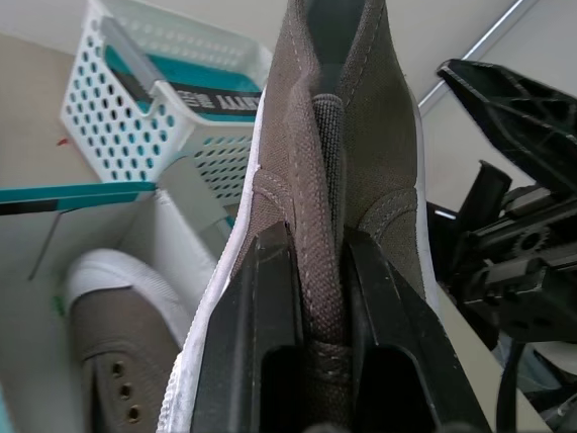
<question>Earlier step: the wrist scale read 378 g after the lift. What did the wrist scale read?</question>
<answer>The wrist scale read 378 g.</answer>
<question>i need the depth for the surface at (70, 432)
Roughly is fine. Spell it out.</question>
<answer>Twenty-two centimetres.</answer>
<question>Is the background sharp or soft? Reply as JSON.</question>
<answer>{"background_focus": "soft"}</answer>
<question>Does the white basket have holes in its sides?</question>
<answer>Yes, it does.</answer>
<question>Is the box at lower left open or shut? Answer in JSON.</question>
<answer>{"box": "open"}</answer>
<question>For this image, determine the depth of the grey shoe located at (341, 175). Roughly is fine. Spell it out.</question>
<answer>Eight centimetres.</answer>
